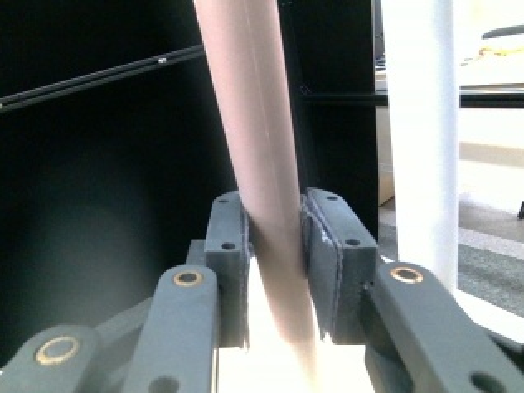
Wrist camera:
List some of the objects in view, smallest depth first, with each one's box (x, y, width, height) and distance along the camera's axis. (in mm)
1. white pole: [383, 0, 76, 292], 98 mm
2. black panel: [279, 0, 99, 237], 1272 mm

